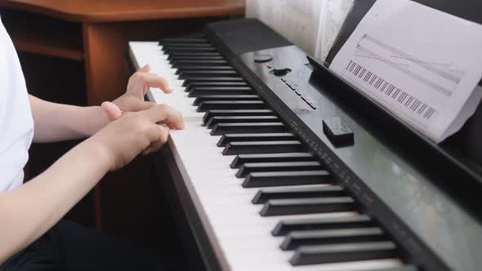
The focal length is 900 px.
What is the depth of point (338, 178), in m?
0.749
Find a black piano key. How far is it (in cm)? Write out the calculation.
Position in the image: (343, 253)
Edge pixels: (289, 260), (396, 248)
Apparent size = √((396 − 289)² + (260 − 248)²) = 108 px
Real size ≈ 8.0 cm
Distance = focal length × real size / apparent size = 900 × 8.0 / 108 = 66.7 cm
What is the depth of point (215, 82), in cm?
96.8
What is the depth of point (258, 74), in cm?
95.7
